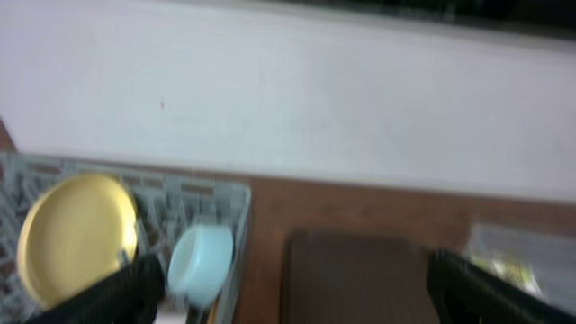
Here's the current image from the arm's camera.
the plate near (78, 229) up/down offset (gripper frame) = 0.19 metres down
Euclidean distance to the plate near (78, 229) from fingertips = 0.43 metres
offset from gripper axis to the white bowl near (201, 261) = 0.12 metres to the left, 0.21 metres down
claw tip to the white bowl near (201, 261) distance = 0.32 metres
